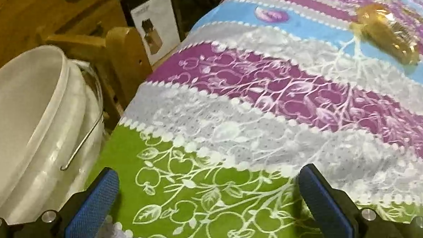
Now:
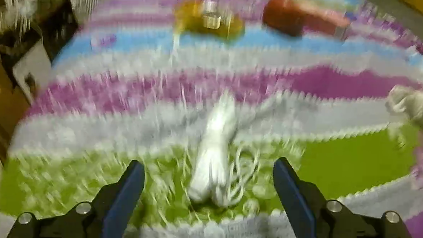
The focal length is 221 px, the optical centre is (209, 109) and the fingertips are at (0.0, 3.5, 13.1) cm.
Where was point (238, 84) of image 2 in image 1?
[419, 131]
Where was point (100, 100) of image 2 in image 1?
[280, 96]
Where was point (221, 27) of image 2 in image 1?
[403, 49]
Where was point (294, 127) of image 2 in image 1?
out of view
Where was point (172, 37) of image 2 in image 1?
[353, 42]
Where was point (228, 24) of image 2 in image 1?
[411, 48]
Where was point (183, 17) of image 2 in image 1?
[365, 22]
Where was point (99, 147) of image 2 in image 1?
[285, 167]
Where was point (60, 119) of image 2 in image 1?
[221, 103]
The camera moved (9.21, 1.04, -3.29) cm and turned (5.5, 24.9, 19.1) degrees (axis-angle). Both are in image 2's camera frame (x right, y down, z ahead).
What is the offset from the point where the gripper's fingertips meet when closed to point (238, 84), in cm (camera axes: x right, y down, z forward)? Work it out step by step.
Same point in image 1: (419, 131)
Lens distortion: too large to triangulate
Depth ≈ 24.0 cm
Right of the camera = (x - centre x) * depth / focal length = (238 - 209) * 24.0 / 221 = 3.1 cm
Down from the camera = (y - centre y) * depth / focal length = (84 - 109) * 24.0 / 221 = -2.7 cm
Offset = (right, down, depth) - fingertips = (3.1, -2.7, 24.0) - (0.0, 3.5, 13.1) = (3.1, -6.2, 10.9) cm
Is that point where the fingertips would close? no
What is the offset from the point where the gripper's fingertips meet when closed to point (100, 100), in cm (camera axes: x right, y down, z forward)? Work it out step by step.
Same point in image 1: (280, 96)
Lens distortion: too large to triangulate
Depth ≈ 21.3 cm
Right of the camera ≈ -11.5 cm
Down from the camera ≈ -1.0 cm
Offset = (right, down, depth) - fingertips = (-11.5, -1.0, 21.3) - (0.0, 3.5, 13.1) = (-11.5, -4.5, 8.2) cm
Is that point where the fingertips would close? no
